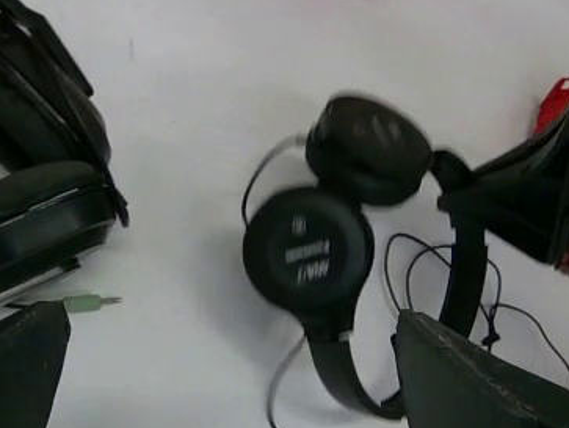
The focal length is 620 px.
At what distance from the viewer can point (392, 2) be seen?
1.863ft

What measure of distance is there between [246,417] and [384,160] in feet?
0.57

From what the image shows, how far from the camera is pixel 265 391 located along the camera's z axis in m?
0.38

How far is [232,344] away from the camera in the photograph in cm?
37.7

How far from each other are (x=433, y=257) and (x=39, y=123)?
340mm

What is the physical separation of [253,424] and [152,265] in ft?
0.38

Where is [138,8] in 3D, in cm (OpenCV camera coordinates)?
(-9.5, -13.3, 40.2)

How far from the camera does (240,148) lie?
16.61 inches

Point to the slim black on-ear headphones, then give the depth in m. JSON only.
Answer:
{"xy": [308, 246], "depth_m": 0.309}

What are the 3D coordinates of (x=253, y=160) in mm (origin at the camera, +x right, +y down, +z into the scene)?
(-22, -36, 425)

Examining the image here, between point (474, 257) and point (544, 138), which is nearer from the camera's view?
point (544, 138)

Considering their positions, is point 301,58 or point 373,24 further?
point 373,24

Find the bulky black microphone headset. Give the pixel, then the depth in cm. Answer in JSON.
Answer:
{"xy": [19, 218], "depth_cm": 25.1}

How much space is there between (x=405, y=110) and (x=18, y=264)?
1.221ft

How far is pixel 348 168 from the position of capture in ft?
1.08

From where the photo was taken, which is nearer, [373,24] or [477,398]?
[477,398]

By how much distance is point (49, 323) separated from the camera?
138 mm

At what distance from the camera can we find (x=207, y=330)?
1.210ft

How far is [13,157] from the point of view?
29.6 cm
